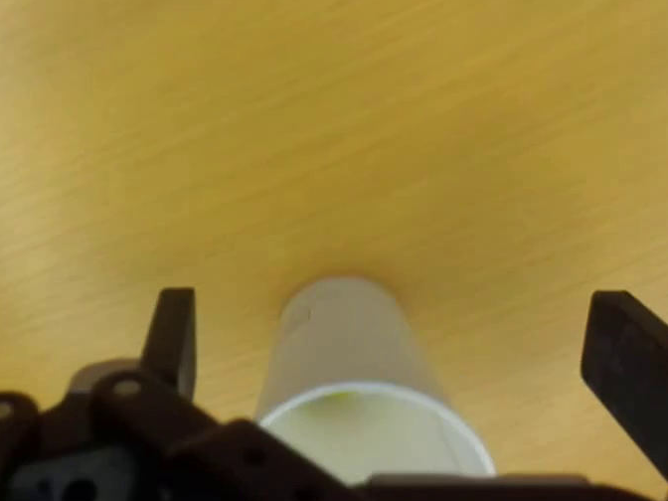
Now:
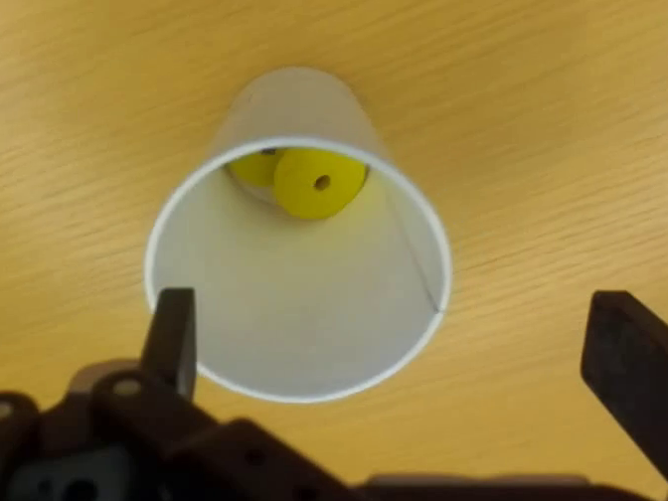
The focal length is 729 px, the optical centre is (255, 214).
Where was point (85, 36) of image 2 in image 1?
[171, 246]
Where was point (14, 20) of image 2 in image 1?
[109, 234]
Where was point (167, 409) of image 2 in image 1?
on the gripper
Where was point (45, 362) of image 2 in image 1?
out of view
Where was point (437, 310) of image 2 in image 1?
out of view
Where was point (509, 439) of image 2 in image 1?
out of view
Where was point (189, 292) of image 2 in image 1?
on the gripper
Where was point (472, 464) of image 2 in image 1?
out of view
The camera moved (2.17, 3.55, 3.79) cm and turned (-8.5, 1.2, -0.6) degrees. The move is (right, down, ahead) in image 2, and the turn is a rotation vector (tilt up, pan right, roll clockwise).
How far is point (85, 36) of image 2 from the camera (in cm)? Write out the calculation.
Match in image 1: (171, 246)
Lens distortion: small
Corrected for the turn = (171, 246) rotated by (8.5, -1.2, 0.6) degrees = (155, 137)
Parallax in y = 137 - 36 = 101 px
Pixels from centre = 137 - 214 = -77 px
Depth = (focal length × move down - pixels from centre × move ahead) / parallax = (729 × 3.55 - (-77) × 3.79) / 101 = (2587.95 - (-291.83)) / 101 = 2879.78 / 101 = 28.5 cm
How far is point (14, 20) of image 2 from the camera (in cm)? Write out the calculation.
Match in image 1: (109, 234)
Lens distortion: small
Corrected for the turn = (109, 234) rotated by (8.5, -1.2, 0.6) degrees = (92, 124)
Parallax in y = 124 - 20 = 104 px
Pixels from centre = 124 - 214 = -90 px
Depth = (focal length × move down - pixels from centre × move ahead) / parallax = (729 × 3.55 - (-90) × 3.79) / 104 = (2587.95 - (-341.1)) / 104 = 2929.05 / 104 = 28.2 cm
